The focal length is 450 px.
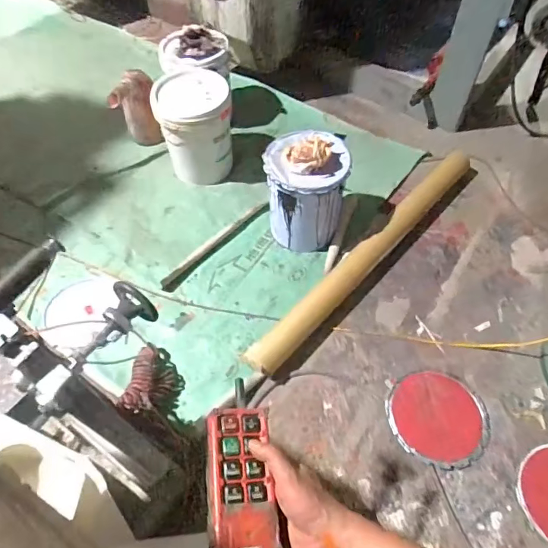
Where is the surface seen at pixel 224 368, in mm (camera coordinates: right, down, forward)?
(-171, 326, 1545)

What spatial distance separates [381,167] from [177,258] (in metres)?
0.970

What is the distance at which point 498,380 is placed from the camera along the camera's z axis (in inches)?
58.93

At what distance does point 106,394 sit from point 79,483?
0.266m

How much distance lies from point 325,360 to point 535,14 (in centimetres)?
136.6

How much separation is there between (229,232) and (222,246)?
0.067m

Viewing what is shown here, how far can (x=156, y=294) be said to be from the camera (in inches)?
64.96

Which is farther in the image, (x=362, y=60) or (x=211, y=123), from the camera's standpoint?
(x=362, y=60)

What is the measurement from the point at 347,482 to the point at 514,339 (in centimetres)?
82.1

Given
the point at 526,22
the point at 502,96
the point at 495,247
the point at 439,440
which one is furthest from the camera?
the point at 502,96

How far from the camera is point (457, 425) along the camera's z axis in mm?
1420

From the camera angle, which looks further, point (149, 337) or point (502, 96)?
point (502, 96)

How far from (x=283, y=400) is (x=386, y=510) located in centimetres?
43.5

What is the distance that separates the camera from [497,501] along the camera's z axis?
1310 millimetres

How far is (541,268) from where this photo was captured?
1.733m

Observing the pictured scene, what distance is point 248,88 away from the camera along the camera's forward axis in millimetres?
2290

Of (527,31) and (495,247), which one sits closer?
(527,31)

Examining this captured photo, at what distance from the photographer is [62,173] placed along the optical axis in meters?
2.181

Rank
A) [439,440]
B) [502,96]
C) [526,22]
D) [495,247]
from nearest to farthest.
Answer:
1. [439,440]
2. [526,22]
3. [495,247]
4. [502,96]

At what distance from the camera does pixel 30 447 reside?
1303mm

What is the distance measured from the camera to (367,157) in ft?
6.615

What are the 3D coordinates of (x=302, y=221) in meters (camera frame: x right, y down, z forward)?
(0.103, -0.191, 1.647)

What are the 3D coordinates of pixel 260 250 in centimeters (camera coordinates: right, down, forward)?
(-5.5, -9.2, 176.7)
